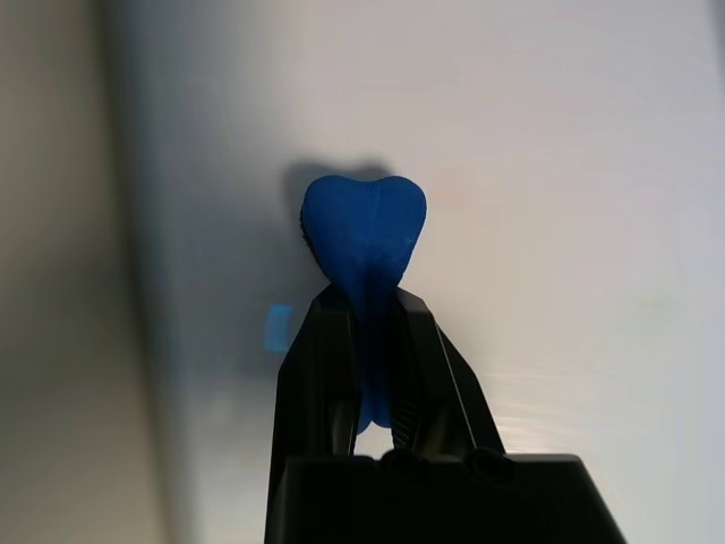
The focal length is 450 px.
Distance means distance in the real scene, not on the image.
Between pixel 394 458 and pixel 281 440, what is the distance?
2.3 centimetres

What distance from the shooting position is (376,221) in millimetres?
132

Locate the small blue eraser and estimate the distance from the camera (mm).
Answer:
[365,232], 131 mm

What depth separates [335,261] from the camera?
0.131m

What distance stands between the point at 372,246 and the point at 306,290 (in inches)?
1.42

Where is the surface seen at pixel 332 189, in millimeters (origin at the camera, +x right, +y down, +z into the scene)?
(-7, -25, 136)

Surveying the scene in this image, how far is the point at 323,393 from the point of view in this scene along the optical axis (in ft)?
0.283

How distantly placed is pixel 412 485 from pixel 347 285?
71mm

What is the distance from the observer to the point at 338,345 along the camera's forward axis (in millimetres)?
99

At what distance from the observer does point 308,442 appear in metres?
0.078

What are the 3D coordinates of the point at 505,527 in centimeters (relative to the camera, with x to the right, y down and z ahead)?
(2.0, 3.4, 5.8)

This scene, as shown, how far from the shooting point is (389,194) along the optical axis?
0.134 m

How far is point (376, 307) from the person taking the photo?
0.128 m

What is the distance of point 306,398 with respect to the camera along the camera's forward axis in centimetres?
8.5
